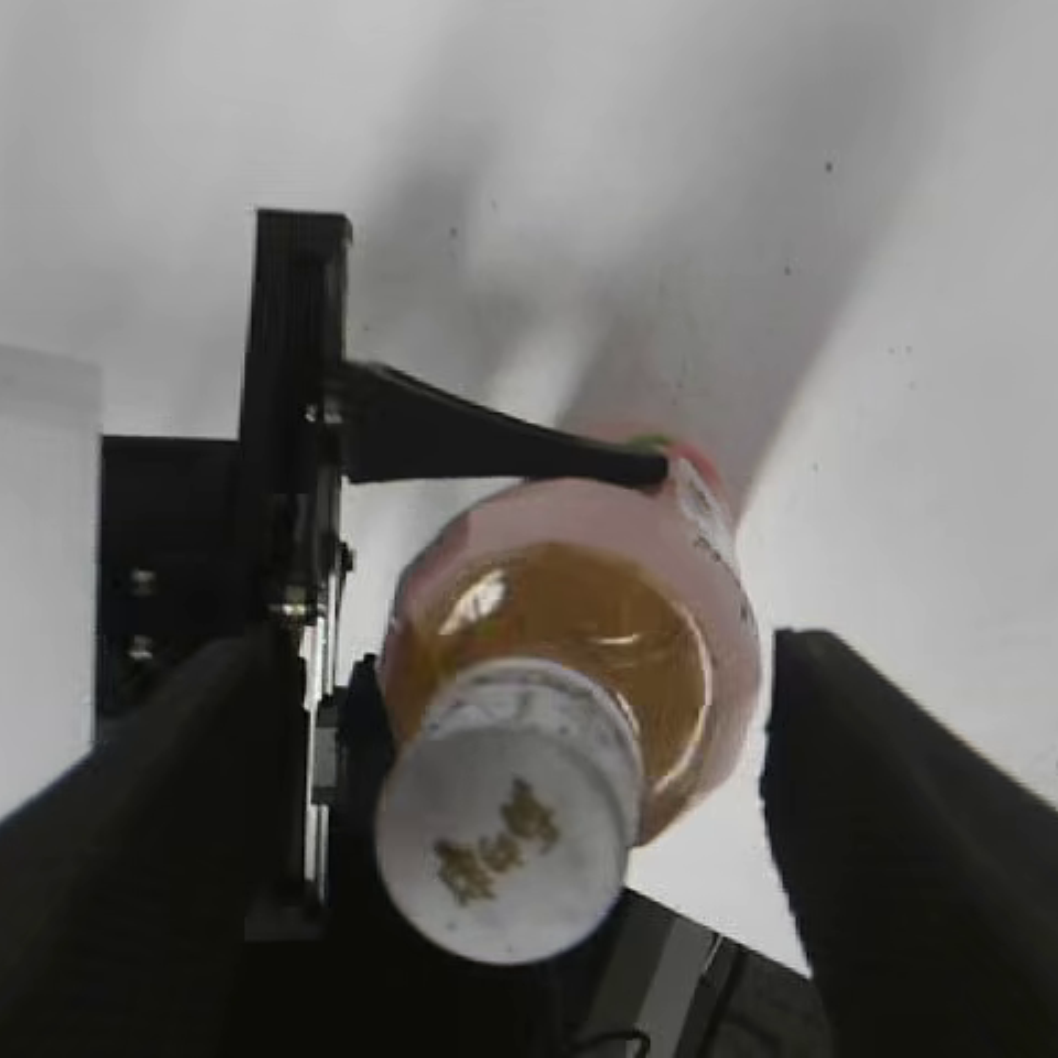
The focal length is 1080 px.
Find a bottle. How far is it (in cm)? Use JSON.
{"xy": [618, 699], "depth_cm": 13.8}
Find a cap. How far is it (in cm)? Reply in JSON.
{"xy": [510, 805], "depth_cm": 12.0}
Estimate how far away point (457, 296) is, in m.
0.334
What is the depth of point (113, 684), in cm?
20.0
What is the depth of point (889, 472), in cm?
32.0
